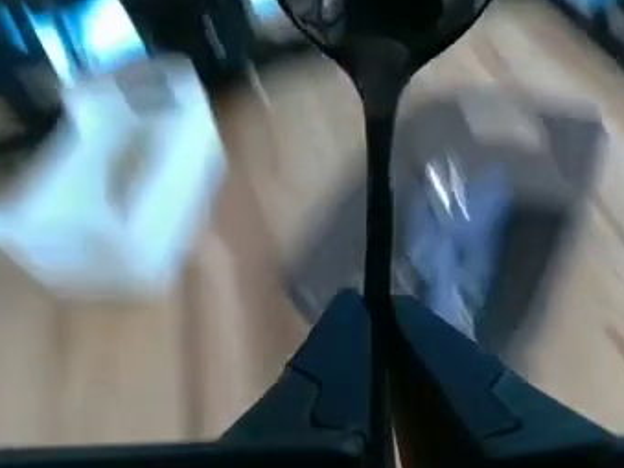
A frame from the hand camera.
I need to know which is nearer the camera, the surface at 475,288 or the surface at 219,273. surface at 475,288
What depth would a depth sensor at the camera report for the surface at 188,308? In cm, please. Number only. 45.2
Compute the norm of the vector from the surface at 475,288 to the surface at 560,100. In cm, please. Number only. 21.5
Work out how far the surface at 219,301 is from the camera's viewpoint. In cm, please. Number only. 44.9
